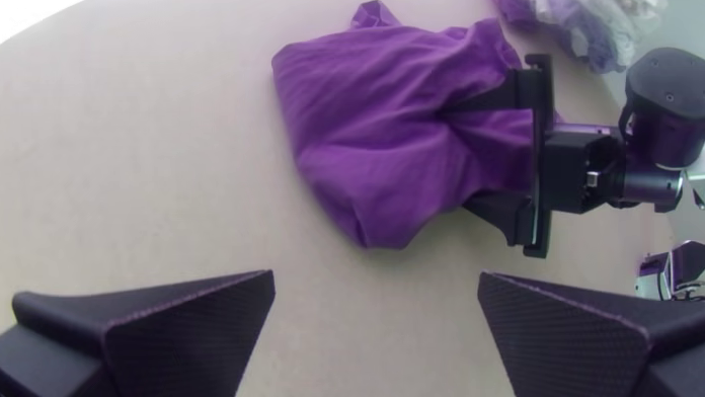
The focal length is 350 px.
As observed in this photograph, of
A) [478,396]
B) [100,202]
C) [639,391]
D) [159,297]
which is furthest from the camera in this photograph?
[478,396]

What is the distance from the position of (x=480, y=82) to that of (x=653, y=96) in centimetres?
16.1

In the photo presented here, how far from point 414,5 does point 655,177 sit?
334 mm

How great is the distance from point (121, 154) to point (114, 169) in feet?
0.041

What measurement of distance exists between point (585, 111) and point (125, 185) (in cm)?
64.1

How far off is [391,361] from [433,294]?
0.067 m

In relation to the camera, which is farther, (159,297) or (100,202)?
(100,202)

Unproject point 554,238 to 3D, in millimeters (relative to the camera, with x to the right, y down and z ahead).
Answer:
(238, 49, 363)

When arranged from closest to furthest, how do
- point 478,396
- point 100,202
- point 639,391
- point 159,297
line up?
point 639,391 < point 159,297 < point 100,202 < point 478,396

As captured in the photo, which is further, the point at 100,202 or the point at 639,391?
the point at 100,202

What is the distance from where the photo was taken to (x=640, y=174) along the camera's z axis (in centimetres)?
19.4

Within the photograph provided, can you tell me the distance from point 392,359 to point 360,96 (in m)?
0.209

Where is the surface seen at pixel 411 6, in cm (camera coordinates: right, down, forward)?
(7.0, -23.6, 37.9)

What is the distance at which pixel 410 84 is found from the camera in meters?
0.275

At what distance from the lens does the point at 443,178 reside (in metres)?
0.274

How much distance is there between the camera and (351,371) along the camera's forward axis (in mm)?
239

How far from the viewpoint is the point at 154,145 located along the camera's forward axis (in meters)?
0.229

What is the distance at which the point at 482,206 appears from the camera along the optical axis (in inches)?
11.41

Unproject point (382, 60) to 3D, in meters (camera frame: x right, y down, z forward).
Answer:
(0.024, -0.116, 0.276)

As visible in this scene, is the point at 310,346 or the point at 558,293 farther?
the point at 310,346

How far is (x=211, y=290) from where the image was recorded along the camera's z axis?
0.074 meters

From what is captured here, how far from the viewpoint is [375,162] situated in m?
0.259

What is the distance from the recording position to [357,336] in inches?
9.77
